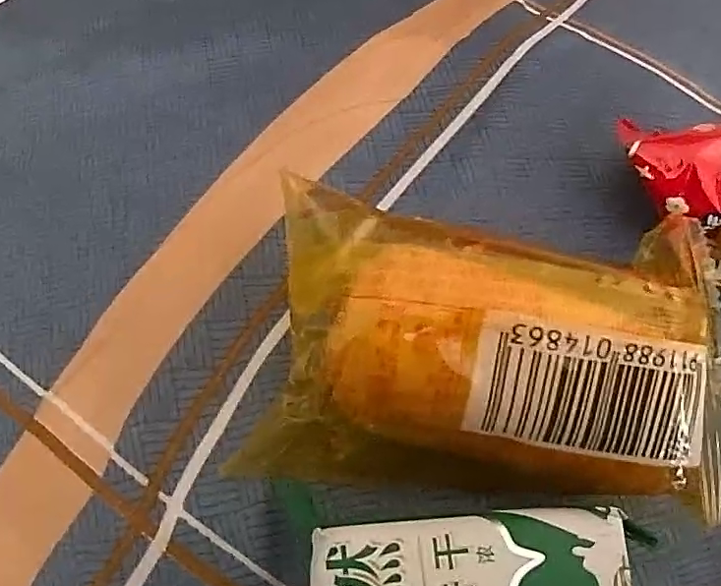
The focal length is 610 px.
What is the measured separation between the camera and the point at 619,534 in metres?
0.099

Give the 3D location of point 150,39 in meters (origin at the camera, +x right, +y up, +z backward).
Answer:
(-0.084, 0.103, -0.214)

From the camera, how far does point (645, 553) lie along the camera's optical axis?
125 mm

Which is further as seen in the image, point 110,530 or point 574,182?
point 574,182

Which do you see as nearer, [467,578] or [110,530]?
[467,578]

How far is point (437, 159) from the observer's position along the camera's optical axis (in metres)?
0.183

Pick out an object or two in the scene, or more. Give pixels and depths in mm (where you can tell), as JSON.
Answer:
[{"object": "blue checked tablecloth", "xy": [33, 165], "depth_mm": 180}, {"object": "barcode", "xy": [505, 354]}]

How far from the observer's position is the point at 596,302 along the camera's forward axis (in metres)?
0.112

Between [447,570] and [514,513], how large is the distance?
17mm

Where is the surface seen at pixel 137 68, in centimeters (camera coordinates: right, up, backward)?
(-8.4, 8.7, -20.4)

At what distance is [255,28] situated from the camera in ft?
0.712

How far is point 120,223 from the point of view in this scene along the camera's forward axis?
0.548 feet

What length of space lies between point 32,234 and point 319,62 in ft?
0.359

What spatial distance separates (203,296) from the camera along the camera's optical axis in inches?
6.12

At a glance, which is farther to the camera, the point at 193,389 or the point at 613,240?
the point at 613,240

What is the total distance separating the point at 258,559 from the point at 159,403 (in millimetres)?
45

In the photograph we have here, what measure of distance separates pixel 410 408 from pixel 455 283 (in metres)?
0.026

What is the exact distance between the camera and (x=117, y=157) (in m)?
0.181
